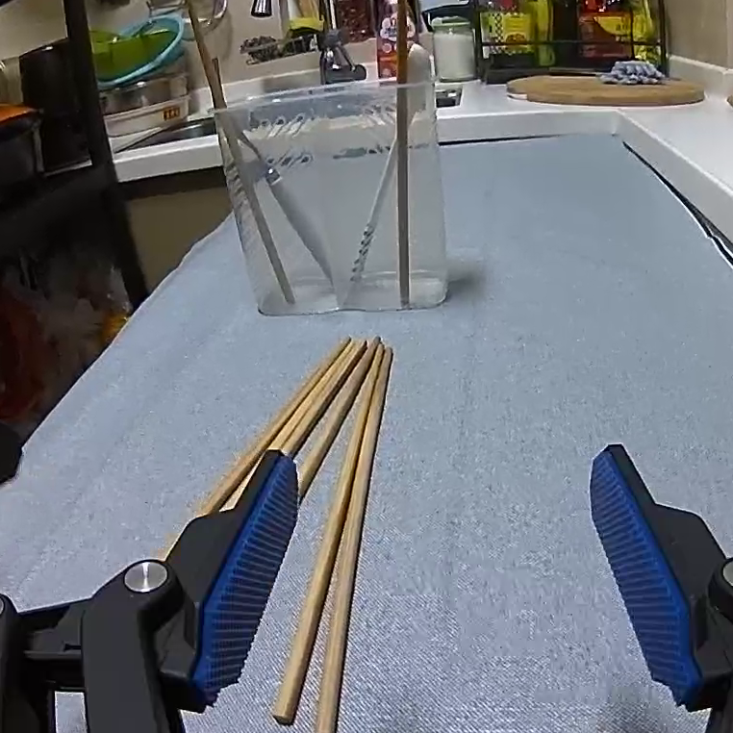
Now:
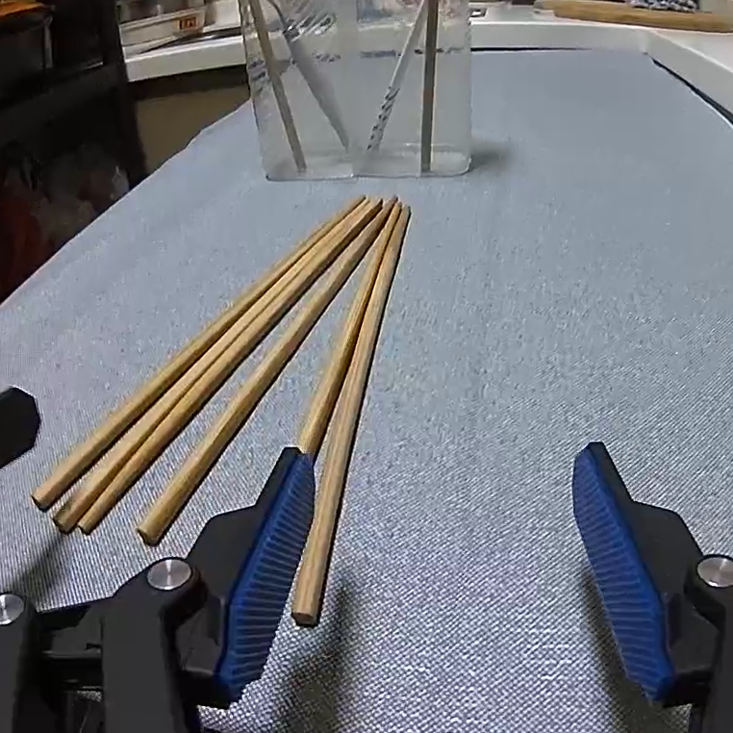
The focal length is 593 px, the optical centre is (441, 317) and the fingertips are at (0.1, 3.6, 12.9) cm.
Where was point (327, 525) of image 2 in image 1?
[337, 663]
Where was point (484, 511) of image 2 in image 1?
[459, 648]
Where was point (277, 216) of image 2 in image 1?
[272, 358]
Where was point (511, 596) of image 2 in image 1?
[481, 717]
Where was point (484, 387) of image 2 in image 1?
[459, 537]
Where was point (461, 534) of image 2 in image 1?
[441, 668]
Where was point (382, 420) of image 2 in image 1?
[375, 571]
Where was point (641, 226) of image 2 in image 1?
[604, 355]
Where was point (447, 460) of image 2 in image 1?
[430, 606]
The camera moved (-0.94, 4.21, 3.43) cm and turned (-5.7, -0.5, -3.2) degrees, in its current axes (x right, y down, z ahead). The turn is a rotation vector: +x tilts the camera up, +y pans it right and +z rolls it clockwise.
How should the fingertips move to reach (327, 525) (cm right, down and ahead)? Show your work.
In image 1: (337, 663)
Lens distortion: too large to triangulate
Depth ≈ 14.9 cm
Right of the camera ≈ -3.1 cm
Down from the camera ≈ 5.6 cm
From the fingertips = (right, down, depth) - fingertips = (-3.1, 5.6, 14.9) - (0.1, 3.6, 12.9) = (-3.2, 2.0, 2.0) cm
Between the fingers? no
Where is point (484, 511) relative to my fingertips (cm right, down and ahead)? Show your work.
In image 1: (459, 648)
Lens distortion: too large to triangulate
Depth ≈ 15.5 cm
Right of the camera ≈ 1.2 cm
Down from the camera ≈ 5.3 cm
From the fingertips = (right, down, depth) - fingertips = (1.2, 5.3, 15.5) - (0.1, 3.6, 12.9) = (1.1, 1.7, 2.6) cm
Between the fingers? no
